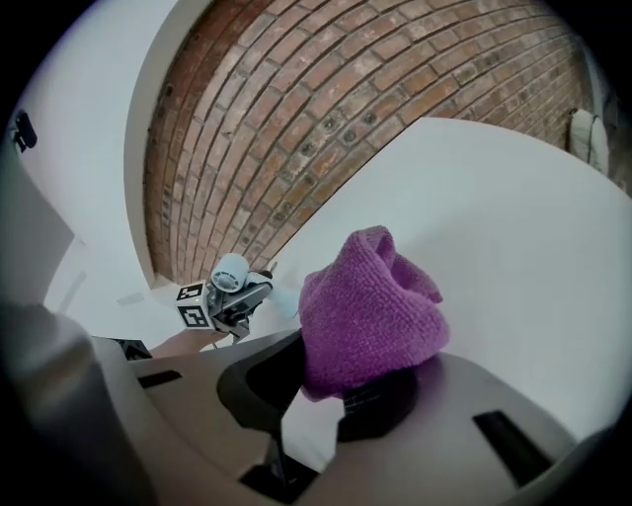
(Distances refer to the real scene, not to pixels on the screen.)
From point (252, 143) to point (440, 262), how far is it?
523 mm

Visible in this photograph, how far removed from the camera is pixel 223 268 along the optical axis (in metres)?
0.244

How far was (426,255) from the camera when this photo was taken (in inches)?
6.39

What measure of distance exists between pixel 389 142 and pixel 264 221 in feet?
1.647

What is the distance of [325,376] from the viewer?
73mm

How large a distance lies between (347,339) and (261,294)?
0.239 m

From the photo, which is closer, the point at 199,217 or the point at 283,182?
the point at 283,182

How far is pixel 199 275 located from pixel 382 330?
1.109 metres

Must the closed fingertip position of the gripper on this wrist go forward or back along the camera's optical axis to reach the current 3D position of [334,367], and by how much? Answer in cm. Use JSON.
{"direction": "back", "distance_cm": 3.6}

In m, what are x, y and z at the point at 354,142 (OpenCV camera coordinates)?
(0.096, -0.318, 0.357)

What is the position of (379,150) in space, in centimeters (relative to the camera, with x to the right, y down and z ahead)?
(17.5, -30.6, 36.7)

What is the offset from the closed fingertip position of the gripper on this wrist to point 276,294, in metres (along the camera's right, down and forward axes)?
(-0.083, 0.026, 0.187)

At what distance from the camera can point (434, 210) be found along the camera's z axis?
0.175 metres

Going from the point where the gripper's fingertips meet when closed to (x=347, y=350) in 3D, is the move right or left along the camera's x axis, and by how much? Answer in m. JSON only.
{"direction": "right", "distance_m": 0.021}

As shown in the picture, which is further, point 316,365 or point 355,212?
point 355,212

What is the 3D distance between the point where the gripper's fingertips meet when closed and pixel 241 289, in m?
0.215

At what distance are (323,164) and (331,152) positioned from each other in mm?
42

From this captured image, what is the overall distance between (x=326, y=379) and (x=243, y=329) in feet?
0.972

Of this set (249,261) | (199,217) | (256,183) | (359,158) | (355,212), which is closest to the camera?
(355,212)

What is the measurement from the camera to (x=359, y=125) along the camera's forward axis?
0.323m

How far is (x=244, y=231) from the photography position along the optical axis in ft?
1.908

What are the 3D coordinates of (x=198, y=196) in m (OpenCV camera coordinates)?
(-0.468, -0.230, 0.463)

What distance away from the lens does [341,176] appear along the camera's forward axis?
0.428 m

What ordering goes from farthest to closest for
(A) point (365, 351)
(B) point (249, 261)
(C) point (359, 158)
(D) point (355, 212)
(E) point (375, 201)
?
(B) point (249, 261) → (C) point (359, 158) → (D) point (355, 212) → (E) point (375, 201) → (A) point (365, 351)

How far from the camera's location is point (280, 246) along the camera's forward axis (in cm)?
63.4

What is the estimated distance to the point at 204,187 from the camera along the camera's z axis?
44.1 centimetres
